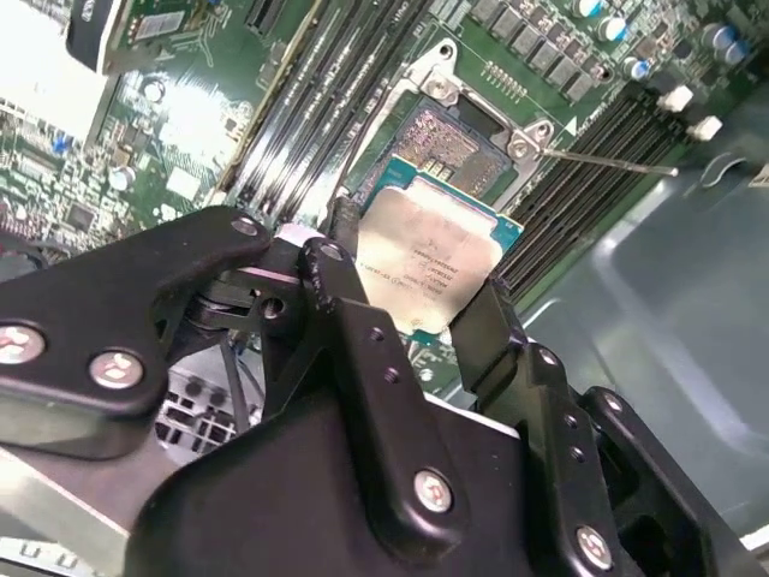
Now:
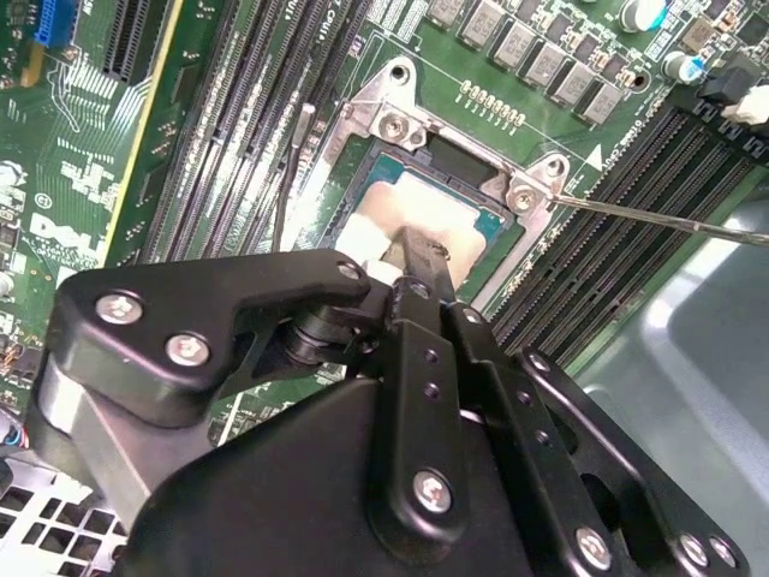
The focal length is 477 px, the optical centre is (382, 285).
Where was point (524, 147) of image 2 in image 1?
[524, 112]
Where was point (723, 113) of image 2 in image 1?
[657, 102]
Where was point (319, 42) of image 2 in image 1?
[393, 22]
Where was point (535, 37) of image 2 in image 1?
[539, 36]
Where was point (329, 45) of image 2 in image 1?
[402, 25]
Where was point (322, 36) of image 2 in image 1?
[397, 18]
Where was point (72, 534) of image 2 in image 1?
hidden
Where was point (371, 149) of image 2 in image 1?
[420, 102]
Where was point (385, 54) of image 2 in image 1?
[437, 36]
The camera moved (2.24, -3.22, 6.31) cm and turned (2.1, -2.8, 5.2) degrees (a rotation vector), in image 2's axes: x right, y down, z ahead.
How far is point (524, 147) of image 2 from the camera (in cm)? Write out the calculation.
Match in image 1: (524, 112)
Lens distortion: small
With the camera's turn undone = (524, 112) rotated by (-2.1, 2.8, -5.2) degrees = (532, 116)
Parallax in y = 116 − 147 = -31 px
Pixels from centre = 116 − 285 = -169 px
Depth = (focal length × move down − pixels from centre × move ahead) / parallax = (477 × (-3.22) − (-169) × 6.31) / (-31) = (-1535.94 − (-1066.39)) / (-31) = -469.55 / (-31) = 15.1 cm
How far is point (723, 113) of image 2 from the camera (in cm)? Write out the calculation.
Match in image 1: (657, 102)
Lens distortion: small
With the camera's turn undone = (657, 102) rotated by (-2.1, 2.8, -5.2) degrees = (667, 91)
Parallax in x = 667 − 723 = -56 px
Pixels from centre = 667 − 382 = 285 px
Depth = (focal length × move right − pixels from centre × move ahead) / parallax = (477 × 2.24 − 285 × 6.31) / (-56) = (1068.48 − 1798.35) / (-56) = -729.87 / (-56) = 13.0 cm
